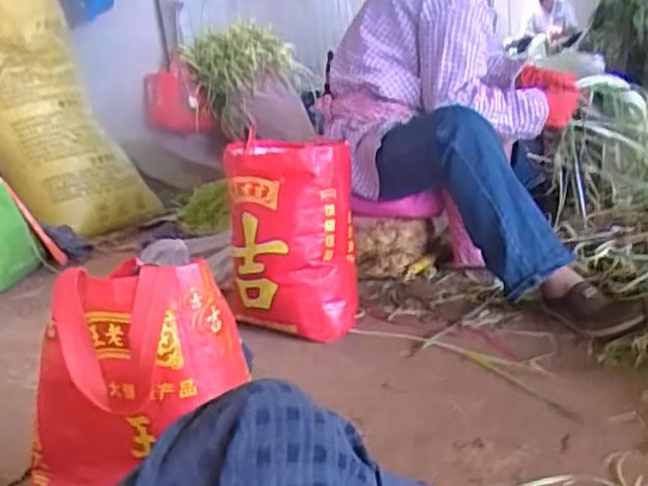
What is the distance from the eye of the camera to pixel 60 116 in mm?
2232

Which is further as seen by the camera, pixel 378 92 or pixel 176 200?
pixel 176 200

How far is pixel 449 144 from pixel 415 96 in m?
0.25

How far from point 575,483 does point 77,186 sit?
6.024 feet

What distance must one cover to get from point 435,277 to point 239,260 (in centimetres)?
51.4

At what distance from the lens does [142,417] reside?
0.70m

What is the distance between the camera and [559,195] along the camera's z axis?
1774mm

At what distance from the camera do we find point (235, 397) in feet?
1.44

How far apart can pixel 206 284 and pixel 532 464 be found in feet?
1.82

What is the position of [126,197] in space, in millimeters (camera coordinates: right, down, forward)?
(-656, -151, 2441)

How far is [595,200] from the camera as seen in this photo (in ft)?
5.98

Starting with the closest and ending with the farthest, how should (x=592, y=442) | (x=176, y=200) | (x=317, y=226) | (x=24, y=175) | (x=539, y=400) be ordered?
(x=592, y=442), (x=539, y=400), (x=317, y=226), (x=24, y=175), (x=176, y=200)

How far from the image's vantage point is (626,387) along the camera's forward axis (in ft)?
3.67

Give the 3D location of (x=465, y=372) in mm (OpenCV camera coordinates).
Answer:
(249, 228, 1278)

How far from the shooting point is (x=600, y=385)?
115.0 centimetres

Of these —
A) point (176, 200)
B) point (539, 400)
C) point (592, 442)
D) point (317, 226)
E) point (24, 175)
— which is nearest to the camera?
point (592, 442)

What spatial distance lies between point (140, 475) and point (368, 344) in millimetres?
1070

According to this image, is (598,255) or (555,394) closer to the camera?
(555,394)

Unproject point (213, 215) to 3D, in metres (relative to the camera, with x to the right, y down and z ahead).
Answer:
(-0.331, -0.083, 2.194)

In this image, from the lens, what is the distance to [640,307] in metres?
1.28

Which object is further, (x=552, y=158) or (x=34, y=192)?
(x=34, y=192)

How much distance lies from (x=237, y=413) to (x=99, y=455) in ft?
1.28

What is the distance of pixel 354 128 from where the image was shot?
1608 millimetres
